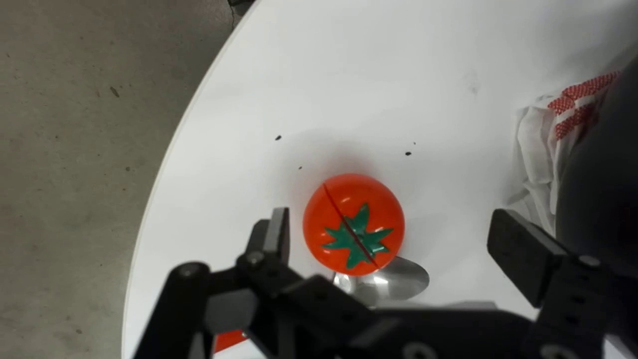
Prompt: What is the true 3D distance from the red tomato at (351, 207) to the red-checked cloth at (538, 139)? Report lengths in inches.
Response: Around 4.9 in, point to point.

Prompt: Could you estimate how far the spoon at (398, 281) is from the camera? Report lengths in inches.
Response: Looks like 8.9 in.

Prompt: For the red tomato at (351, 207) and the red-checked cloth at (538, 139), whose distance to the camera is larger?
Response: The red-checked cloth is the more distant one.

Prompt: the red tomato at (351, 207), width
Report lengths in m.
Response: It's about 0.055 m across.

